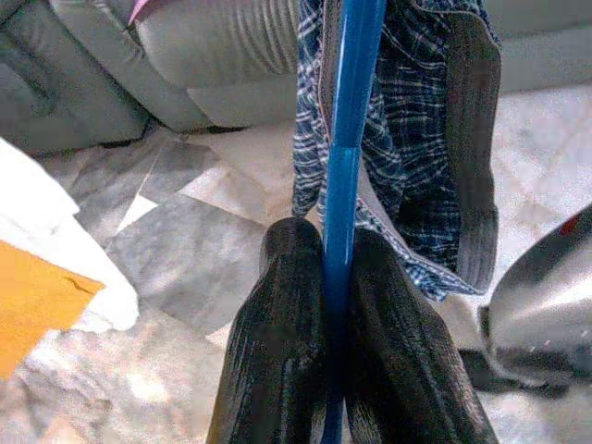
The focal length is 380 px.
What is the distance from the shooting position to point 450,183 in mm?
253

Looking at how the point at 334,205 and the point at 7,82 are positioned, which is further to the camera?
the point at 7,82

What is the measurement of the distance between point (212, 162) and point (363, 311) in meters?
1.096

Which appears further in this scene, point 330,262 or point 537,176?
point 537,176

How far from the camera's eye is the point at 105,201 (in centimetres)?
116.9

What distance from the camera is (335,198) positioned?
0.075 meters

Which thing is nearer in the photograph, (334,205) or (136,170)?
(334,205)

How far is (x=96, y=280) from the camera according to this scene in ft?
2.595

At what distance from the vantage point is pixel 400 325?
0.203 ft

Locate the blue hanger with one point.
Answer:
[347,139]

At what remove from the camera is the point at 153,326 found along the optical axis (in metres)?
0.903

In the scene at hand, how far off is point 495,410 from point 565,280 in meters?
0.505

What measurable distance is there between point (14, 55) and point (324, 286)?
117.9 centimetres

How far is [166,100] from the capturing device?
100.8 cm

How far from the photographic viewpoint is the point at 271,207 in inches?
38.19

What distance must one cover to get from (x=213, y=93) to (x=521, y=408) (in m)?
0.910

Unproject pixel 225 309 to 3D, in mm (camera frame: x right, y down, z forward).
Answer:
(-170, 203, 869)

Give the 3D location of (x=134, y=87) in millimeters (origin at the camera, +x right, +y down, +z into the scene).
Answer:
(-430, -352, 979)
